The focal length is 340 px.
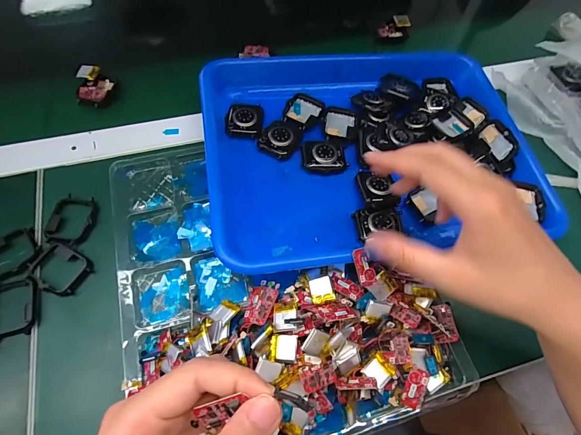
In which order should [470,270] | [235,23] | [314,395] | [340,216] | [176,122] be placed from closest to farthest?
[470,270] → [314,395] → [340,216] → [176,122] → [235,23]

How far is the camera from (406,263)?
8.80 inches

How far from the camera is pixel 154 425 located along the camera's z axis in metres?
0.150

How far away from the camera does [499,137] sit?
1.174ft

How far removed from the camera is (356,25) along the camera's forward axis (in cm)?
83.2

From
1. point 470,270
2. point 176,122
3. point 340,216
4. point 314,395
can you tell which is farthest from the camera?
point 176,122

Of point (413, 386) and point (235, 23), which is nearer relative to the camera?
point (413, 386)

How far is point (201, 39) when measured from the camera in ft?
3.226

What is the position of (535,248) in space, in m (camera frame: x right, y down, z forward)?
(0.142, 0.018, 0.199)

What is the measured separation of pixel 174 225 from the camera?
1.046 ft

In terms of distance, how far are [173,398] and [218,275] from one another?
15.5 cm

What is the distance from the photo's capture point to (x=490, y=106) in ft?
1.266

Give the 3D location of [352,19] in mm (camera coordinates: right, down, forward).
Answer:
(148, -473, 821)

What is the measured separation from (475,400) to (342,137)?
0.643 meters

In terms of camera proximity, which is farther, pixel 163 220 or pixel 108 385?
pixel 163 220

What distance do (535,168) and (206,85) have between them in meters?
0.340

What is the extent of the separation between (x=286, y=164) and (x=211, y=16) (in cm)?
85.5

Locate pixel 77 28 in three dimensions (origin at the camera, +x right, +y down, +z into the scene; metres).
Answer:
(-0.537, -0.477, 0.866)

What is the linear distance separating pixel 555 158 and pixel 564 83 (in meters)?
0.093

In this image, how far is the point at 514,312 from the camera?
20.6 cm

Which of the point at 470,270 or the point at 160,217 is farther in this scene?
the point at 160,217

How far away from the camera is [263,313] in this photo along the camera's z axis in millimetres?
264

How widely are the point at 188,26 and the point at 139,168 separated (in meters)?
0.809
